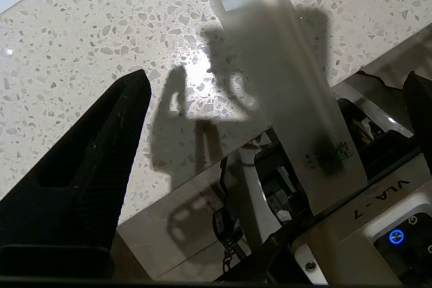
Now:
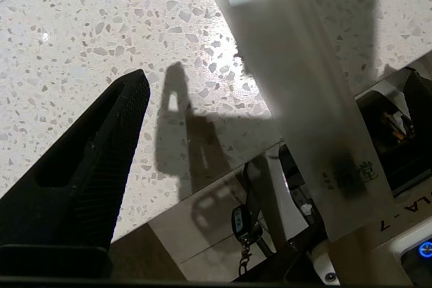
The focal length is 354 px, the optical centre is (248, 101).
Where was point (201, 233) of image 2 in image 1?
[177, 246]
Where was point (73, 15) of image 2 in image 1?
[81, 18]
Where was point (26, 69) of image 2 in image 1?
[36, 68]
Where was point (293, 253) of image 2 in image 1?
[274, 247]
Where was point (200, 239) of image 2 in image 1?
[176, 252]
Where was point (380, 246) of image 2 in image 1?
[354, 232]
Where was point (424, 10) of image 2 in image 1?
[386, 14]
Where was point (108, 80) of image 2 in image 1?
[114, 77]
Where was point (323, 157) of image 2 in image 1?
[306, 140]
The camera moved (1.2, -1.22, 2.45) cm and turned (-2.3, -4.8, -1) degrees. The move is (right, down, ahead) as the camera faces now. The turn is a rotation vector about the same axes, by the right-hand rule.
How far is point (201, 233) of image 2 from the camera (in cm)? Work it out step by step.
In image 1: (177, 246)
Lens distortion: small
Without the rotation = (177, 246) rotated by (2.3, 4.8, 1) degrees = (206, 227)
Disparity in y = 227 - 233 = -6 px, too small to triangulate
Estimated depth ≈ 113.2 cm
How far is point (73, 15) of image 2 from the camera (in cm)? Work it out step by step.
In image 1: (81, 18)
Lens distortion: small
Without the rotation = (81, 18) rotated by (2.3, 4.8, 1) degrees = (116, 3)
Disparity in x = 116 - 73 = 43 px
Pixels from centre = 116 - 248 = -132 px
Depth = (focal length × move right - pixels from centre × move ahead) / disparity = (354 × 1.2 - (-132) × 2.45) / 43 = (424.8 - (-323.4)) / 43 = 748.2 / 43 = 17.4 cm
